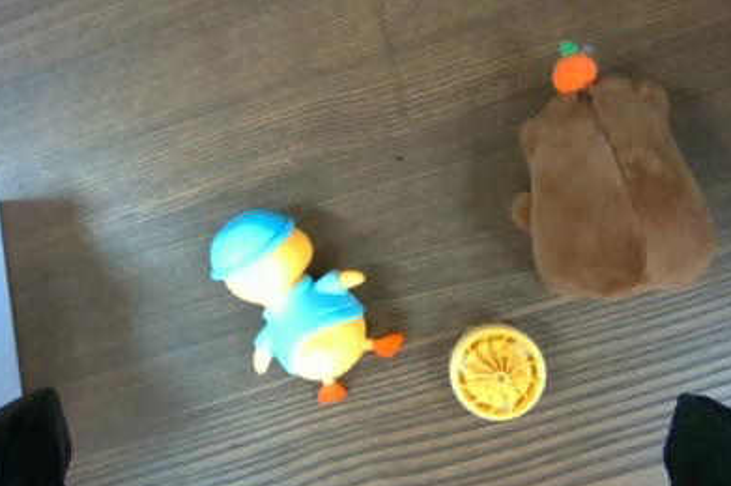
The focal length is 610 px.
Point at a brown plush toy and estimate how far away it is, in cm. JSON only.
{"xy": [612, 212], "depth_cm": 26.7}
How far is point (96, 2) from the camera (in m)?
0.39
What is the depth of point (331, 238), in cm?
36.4
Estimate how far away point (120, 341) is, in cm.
37.5
